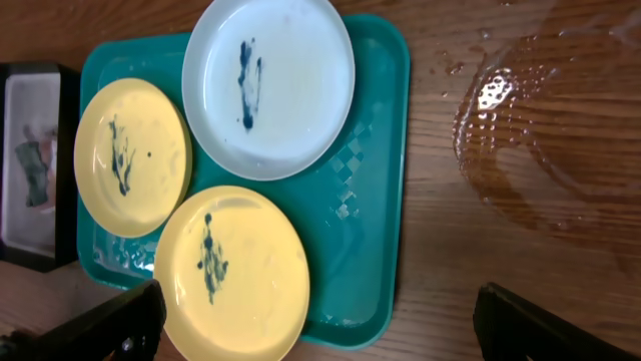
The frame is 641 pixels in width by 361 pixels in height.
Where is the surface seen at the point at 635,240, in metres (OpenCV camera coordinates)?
(0.225, 0.043, 0.228)

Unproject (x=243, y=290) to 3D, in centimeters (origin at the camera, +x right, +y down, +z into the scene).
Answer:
(-7.5, 11.4, 33.2)

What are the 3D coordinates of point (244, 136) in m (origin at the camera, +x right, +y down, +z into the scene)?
(-0.075, -0.044, 0.335)

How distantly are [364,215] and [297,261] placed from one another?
0.078 metres

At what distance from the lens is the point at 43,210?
0.457 m

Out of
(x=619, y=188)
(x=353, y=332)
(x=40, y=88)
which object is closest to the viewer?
(x=619, y=188)

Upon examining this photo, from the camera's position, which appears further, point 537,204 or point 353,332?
point 353,332

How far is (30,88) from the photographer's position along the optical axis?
469mm

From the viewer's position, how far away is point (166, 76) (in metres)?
0.383

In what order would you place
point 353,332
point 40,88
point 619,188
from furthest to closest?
point 40,88, point 353,332, point 619,188

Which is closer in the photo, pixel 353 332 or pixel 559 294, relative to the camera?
pixel 559 294

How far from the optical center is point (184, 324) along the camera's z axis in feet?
1.158

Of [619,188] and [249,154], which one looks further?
[249,154]

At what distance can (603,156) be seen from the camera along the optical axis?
235 mm

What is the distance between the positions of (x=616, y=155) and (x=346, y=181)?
203mm

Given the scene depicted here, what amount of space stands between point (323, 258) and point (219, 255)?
11.4 centimetres

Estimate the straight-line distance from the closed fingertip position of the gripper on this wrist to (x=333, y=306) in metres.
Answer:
0.231

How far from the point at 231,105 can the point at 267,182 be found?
0.088 m

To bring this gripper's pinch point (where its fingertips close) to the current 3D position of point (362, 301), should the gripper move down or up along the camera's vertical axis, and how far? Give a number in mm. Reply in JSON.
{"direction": "down", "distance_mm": 77}

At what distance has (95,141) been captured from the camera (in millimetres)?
420

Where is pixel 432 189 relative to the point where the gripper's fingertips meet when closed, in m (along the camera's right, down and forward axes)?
(0.098, -0.026, 0.183)

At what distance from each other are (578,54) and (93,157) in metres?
0.525

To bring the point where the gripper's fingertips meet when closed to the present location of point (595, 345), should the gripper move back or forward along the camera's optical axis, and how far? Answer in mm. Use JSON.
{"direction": "back", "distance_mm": 36}

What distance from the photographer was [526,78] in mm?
252

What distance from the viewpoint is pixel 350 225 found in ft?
0.991

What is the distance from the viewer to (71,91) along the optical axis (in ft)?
1.384

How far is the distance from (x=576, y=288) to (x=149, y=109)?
452mm
